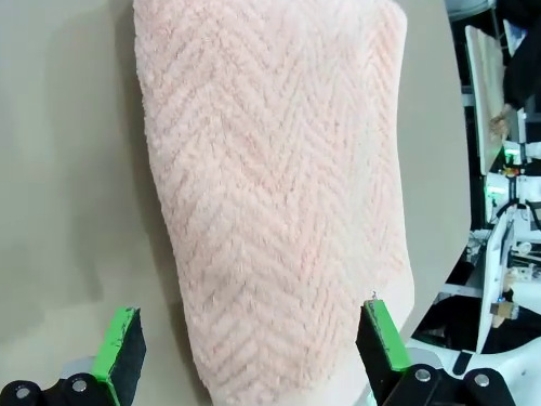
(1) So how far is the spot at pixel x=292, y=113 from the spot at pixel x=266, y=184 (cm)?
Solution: Straight line: 3.7 centimetres.
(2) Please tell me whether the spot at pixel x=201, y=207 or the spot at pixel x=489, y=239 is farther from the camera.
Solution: It would be the spot at pixel x=489, y=239.
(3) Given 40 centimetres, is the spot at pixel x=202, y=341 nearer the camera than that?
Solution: yes
